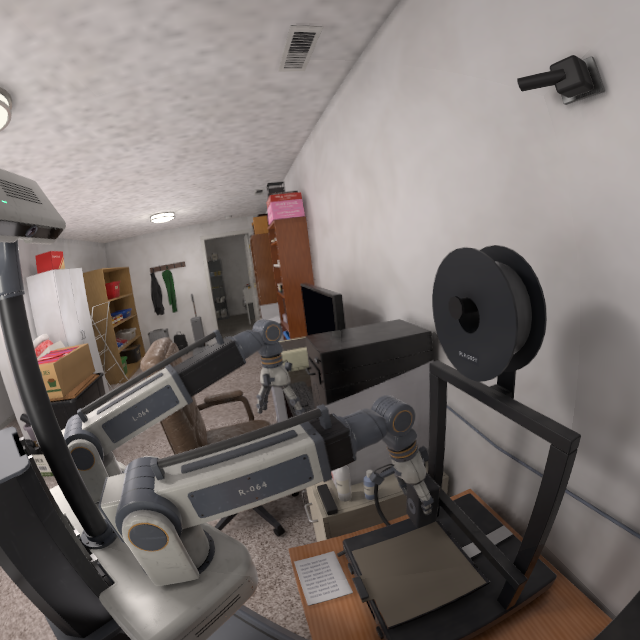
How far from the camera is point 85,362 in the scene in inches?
100.01

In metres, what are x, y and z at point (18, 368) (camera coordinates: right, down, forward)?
(-0.484, 0.078, 0.371)

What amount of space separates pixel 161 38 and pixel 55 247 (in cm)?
408.0

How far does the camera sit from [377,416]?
0.546 metres

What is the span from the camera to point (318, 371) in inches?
38.92

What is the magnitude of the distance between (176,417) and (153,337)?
189.05 inches

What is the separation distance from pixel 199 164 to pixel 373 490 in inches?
98.22

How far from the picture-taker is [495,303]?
1.281ft

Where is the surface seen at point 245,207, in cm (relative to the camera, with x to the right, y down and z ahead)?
(-114.2, -172.4, 478.8)

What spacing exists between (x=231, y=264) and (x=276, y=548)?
8.700 m

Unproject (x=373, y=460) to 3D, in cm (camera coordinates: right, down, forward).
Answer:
(18.2, 47.8, 104.7)

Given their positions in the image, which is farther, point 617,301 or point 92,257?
point 92,257

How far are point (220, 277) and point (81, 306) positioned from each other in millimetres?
6020

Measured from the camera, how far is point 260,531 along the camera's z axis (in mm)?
1652

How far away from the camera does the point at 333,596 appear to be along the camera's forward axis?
0.582m

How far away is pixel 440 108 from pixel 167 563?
1.164 m

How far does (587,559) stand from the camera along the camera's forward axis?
419 mm

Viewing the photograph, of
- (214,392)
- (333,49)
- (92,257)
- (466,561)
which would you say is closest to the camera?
(466,561)

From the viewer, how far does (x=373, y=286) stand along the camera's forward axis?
1488 millimetres

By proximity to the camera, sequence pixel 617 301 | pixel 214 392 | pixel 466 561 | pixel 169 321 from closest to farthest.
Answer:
1. pixel 617 301
2. pixel 466 561
3. pixel 214 392
4. pixel 169 321

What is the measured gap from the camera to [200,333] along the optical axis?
227.39 inches

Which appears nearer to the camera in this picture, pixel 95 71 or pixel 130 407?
pixel 130 407

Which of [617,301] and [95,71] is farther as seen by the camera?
[95,71]
